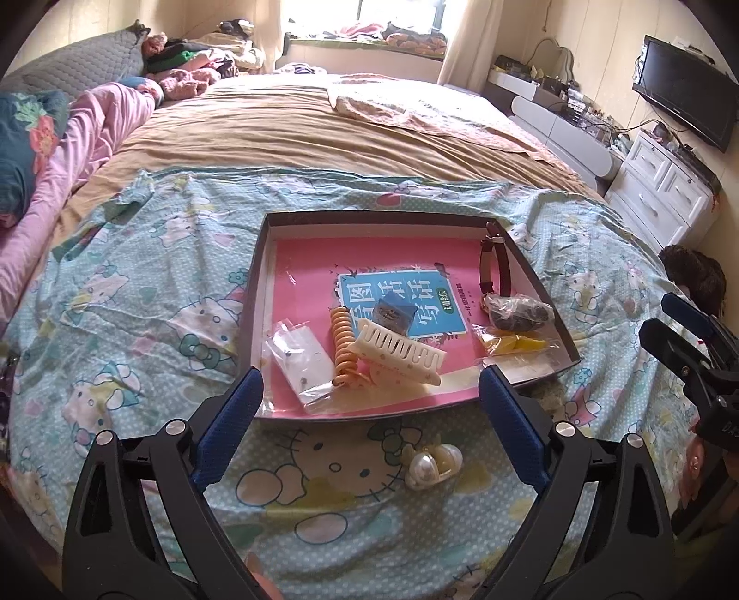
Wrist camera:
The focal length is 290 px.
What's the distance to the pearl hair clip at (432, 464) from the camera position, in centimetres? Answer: 15.6 centimetres
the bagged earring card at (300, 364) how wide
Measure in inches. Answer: 1.5 inches
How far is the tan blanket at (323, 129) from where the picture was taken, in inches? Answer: 23.5 inches
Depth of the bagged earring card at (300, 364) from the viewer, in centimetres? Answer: 21.6 centimetres
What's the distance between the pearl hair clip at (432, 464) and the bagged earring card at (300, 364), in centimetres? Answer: 12.4 centimetres
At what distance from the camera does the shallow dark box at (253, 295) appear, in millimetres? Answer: 236 millimetres
